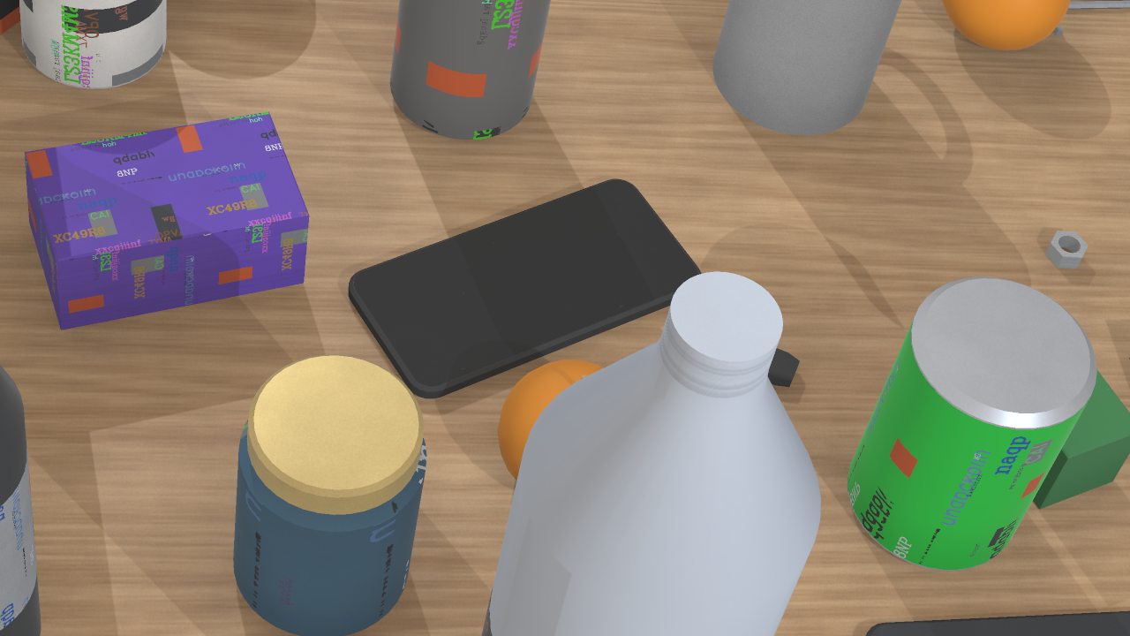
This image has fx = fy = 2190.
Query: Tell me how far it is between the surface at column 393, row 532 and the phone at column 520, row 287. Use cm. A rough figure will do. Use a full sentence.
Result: The phone at column 520, row 287 lies at a distance from the surface at column 393, row 532 of about 19 cm.
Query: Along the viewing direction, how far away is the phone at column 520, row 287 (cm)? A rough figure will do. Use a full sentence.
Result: The scene depth at the phone at column 520, row 287 is 96 cm.
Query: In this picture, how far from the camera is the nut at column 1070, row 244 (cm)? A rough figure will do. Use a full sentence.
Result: From the viewpoint of this photo, the nut at column 1070, row 244 is 103 cm away.
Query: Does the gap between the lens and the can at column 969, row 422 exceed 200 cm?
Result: no
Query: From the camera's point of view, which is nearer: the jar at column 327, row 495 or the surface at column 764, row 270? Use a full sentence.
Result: In the depth comparison of the jar at column 327, row 495 and the surface at column 764, row 270, the closer one is the jar at column 327, row 495.
